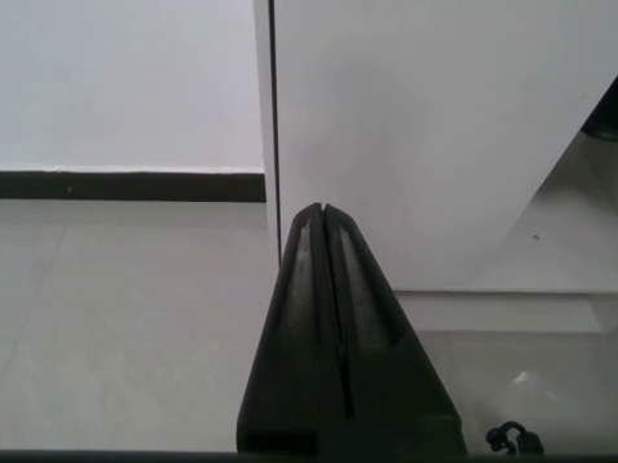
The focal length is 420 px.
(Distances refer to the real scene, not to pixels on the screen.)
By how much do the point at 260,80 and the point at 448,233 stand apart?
23.8 cm

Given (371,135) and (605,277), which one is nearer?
(371,135)

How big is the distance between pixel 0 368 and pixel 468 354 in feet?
2.103

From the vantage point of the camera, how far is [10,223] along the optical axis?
0.666 metres

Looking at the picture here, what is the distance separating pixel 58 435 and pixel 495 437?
542 millimetres

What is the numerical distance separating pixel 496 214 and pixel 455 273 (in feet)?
0.336

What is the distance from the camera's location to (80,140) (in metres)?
0.609

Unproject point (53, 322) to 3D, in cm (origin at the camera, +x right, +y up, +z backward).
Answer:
(-36.7, -13.0, -58.2)

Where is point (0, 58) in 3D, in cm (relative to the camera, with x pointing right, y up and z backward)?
(-39.0, 21.9, -51.2)

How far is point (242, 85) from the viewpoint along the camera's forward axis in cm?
54.6

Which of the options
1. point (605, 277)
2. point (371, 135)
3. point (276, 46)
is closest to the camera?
point (276, 46)

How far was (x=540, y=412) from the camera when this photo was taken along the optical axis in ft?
1.814

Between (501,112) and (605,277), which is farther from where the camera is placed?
(605,277)

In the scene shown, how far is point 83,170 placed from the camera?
648 mm

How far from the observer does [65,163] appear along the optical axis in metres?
0.638

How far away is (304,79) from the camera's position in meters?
0.276

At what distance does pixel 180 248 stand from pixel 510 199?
1.546 ft

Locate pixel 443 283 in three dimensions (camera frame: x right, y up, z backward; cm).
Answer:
(15.4, -6.0, -49.1)

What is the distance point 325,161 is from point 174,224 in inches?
16.38

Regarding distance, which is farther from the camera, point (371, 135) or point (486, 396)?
point (486, 396)

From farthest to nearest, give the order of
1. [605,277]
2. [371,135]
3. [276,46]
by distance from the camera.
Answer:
1. [605,277]
2. [371,135]
3. [276,46]

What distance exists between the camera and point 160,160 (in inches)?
25.14

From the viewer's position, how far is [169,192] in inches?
26.69
